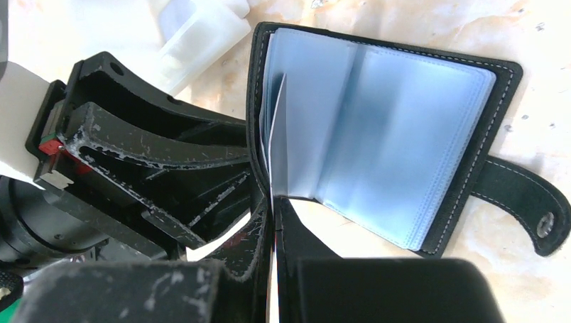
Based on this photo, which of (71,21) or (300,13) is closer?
(300,13)

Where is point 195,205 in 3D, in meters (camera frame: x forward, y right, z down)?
(0.165, -0.048, 0.024)

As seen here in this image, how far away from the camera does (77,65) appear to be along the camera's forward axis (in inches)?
5.67

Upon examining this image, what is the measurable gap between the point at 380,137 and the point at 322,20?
0.256 feet

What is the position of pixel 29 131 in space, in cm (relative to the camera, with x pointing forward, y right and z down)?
(11.7, -9.9, -1.2)

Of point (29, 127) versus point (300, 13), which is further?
point (300, 13)

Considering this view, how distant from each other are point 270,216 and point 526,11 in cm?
13.7

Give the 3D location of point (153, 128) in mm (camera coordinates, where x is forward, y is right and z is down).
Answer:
(168, -72, -18)

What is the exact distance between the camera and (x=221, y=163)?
0.154 m

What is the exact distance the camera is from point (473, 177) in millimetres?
149

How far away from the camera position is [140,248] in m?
0.156

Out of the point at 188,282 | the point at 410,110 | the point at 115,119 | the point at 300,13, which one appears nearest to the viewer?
the point at 188,282

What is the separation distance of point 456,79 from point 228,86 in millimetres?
156

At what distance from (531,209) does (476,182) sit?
0.024 metres

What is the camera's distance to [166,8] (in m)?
0.256

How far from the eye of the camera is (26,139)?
0.115m

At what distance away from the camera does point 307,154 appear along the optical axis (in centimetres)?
17.2

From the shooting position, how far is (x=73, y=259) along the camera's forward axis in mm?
165

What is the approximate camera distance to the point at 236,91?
0.231m

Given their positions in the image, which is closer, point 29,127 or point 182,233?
point 29,127

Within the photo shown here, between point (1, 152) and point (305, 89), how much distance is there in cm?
12.5

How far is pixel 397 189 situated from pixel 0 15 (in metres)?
0.184

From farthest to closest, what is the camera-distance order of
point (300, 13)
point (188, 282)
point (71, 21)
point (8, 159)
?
point (71, 21) → point (300, 13) → point (8, 159) → point (188, 282)
